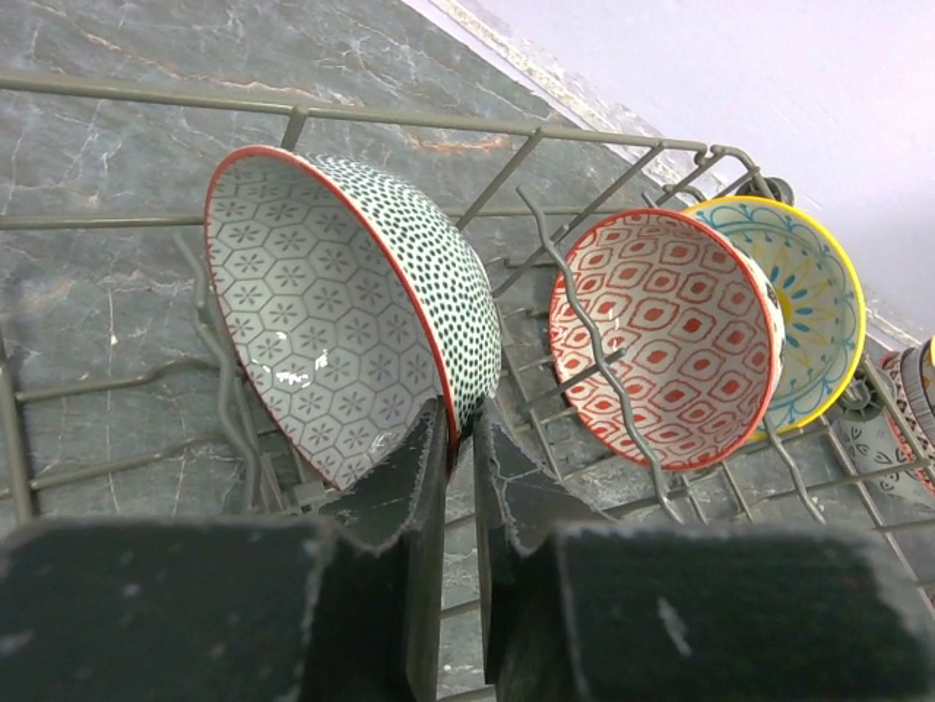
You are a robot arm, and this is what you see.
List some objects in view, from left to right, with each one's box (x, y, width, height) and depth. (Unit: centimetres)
- metal dish rack: [0, 72, 935, 519], 39.7 cm
- red patterned bowl: [549, 209, 236, 260], 28.5 cm
- yellow rimmed bowl: [684, 196, 182, 235], 28.0 cm
- red patterned bowl: [879, 350, 56, 109], 38.5 cm

